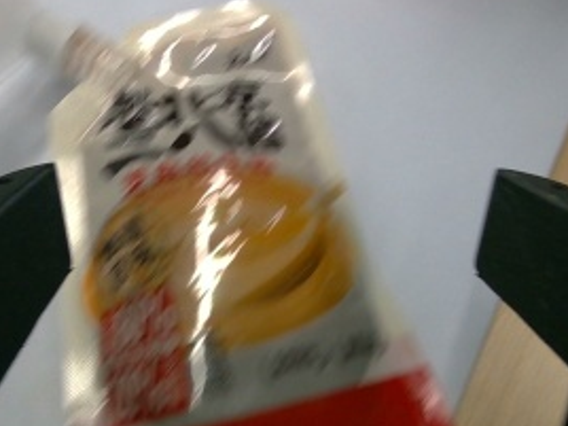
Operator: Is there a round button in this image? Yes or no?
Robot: no
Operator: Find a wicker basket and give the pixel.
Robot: not found
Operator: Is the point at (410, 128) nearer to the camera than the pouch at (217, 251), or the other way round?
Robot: the pouch at (217, 251)
